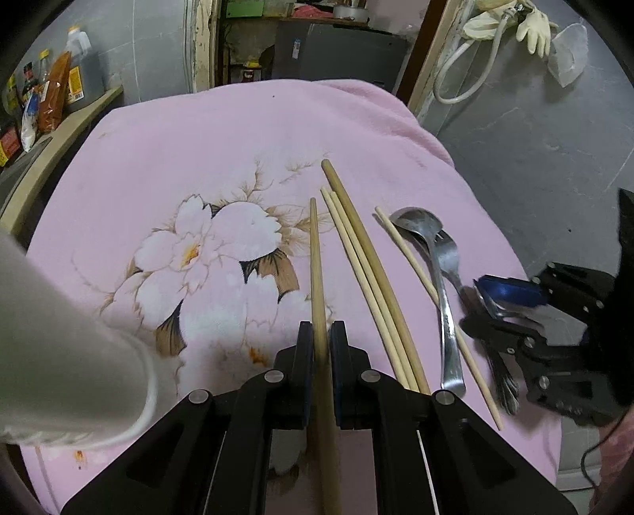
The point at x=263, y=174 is 0.0 inches above the table.
